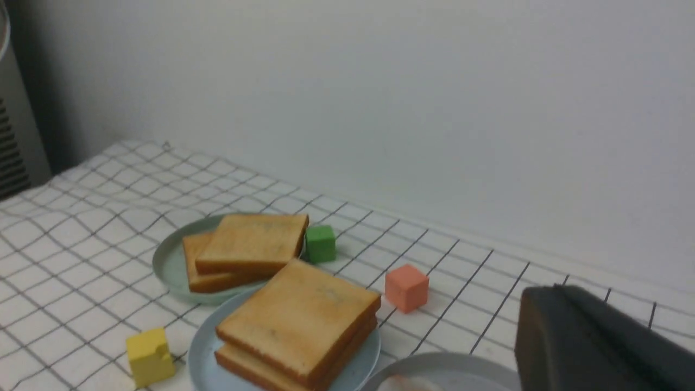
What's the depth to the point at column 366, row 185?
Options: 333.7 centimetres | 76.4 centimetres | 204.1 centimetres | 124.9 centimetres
76.4 centimetres
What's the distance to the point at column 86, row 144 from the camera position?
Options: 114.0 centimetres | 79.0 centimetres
114.0 centimetres
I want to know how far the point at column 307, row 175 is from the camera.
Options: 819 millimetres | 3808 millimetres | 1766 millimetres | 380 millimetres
819 millimetres
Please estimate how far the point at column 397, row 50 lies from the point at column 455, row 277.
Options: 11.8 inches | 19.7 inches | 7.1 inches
11.8 inches
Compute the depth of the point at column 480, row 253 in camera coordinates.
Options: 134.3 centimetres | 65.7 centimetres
65.7 centimetres
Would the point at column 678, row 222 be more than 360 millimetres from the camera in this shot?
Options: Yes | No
Yes
